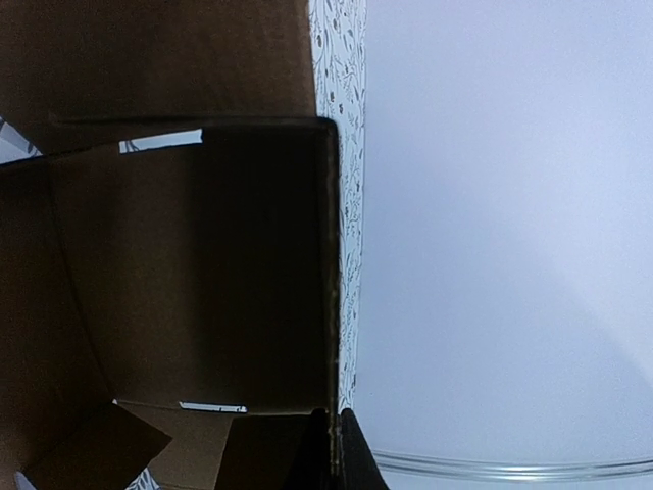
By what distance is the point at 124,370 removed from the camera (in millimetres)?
128

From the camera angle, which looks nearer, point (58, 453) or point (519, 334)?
point (58, 453)

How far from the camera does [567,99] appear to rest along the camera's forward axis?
1.493ft

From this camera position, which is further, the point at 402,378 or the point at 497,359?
the point at 402,378

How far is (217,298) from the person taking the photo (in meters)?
0.120

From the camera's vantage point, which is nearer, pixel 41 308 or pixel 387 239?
pixel 41 308

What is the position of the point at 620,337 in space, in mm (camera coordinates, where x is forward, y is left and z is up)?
(467, -539, -173)

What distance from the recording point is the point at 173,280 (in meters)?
0.117

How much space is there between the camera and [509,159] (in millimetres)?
506

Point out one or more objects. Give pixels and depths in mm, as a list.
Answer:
- upright wall (204,265): 116 mm

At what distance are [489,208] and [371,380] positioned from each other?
1.259ft

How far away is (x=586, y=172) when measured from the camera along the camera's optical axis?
0.463 meters

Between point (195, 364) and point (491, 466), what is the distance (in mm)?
728

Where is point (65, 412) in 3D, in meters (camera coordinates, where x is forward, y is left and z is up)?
(0.105, 0.111, -0.071)

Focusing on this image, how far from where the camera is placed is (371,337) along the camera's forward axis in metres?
0.624

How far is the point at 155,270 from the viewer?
115mm

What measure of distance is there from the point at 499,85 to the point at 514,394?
0.554 metres
